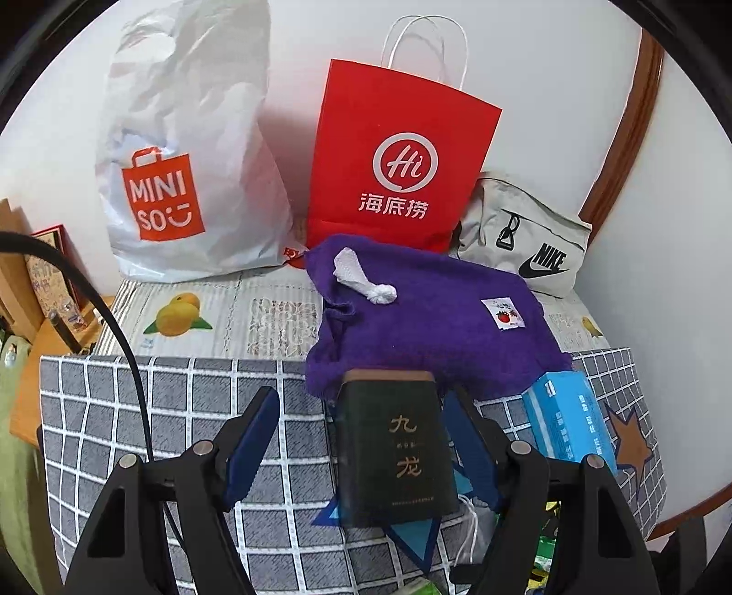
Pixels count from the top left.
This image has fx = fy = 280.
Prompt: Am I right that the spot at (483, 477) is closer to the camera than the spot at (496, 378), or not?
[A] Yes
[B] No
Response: A

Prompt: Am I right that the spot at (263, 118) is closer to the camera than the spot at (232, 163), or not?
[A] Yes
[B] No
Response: B

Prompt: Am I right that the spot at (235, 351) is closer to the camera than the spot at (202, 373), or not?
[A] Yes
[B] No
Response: B

